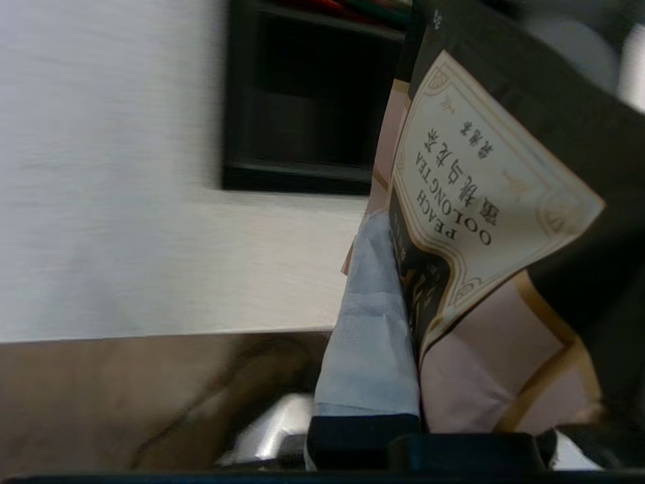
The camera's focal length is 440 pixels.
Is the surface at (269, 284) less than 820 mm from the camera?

Yes.

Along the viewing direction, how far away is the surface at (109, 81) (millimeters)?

292 mm.

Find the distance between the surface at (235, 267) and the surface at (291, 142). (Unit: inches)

3.9 in.

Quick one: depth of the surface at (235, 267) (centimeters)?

32.7 cm.

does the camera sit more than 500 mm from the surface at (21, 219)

No.

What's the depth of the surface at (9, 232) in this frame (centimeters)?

29.0 cm.

